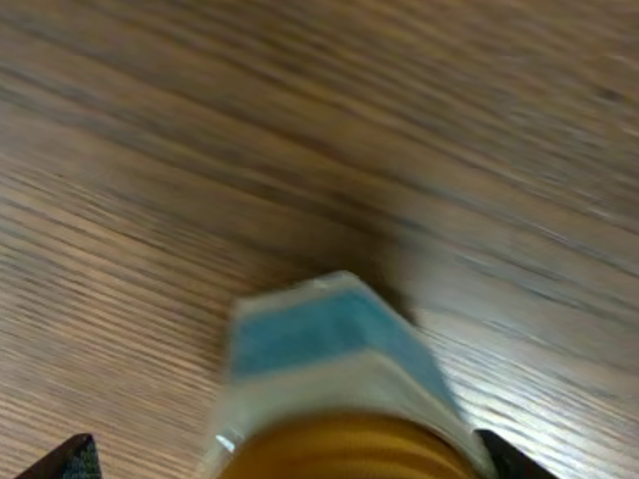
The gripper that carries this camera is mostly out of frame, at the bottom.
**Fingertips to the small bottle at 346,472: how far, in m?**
0.029 metres

